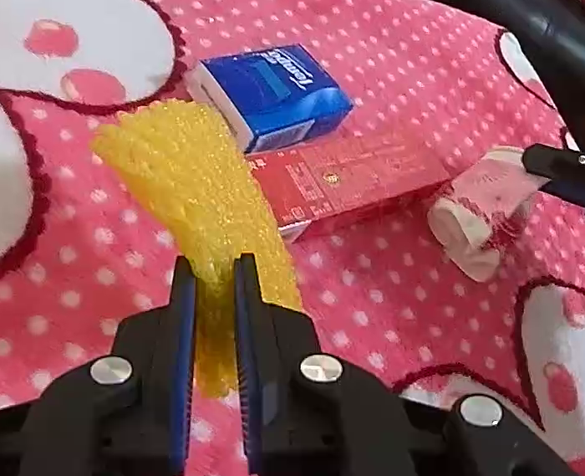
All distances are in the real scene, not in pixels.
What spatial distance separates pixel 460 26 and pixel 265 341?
41.5cm

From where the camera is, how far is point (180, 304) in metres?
0.101

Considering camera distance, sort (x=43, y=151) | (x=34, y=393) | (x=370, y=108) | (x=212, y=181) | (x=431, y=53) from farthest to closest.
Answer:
(x=431, y=53), (x=370, y=108), (x=43, y=151), (x=34, y=393), (x=212, y=181)

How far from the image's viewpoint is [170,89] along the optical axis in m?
0.261

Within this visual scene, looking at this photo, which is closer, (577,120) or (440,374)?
(440,374)

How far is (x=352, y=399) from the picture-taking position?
0.079m

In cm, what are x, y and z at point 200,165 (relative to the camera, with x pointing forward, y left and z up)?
(13.0, 2.4, 1.8)

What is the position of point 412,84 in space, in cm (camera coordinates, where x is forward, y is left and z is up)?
(35.8, -9.0, 10.8)

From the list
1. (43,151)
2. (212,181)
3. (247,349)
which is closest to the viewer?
(247,349)

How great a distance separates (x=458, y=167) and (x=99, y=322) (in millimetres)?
245

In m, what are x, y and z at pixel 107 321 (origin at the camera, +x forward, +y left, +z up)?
(0.186, 0.069, -0.034)

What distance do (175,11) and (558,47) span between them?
1126 millimetres

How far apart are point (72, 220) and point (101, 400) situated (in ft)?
0.475

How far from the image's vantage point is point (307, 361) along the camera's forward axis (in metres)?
0.086

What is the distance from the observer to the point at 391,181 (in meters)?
0.256

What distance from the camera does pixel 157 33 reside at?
28.0cm

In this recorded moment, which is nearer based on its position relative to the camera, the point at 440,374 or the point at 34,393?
the point at 34,393

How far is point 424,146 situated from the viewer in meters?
0.279

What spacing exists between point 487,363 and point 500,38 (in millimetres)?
332

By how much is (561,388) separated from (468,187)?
129 mm

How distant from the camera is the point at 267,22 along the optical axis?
326 millimetres

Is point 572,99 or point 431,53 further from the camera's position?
point 572,99

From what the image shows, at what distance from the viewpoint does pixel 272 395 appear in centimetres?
8.2
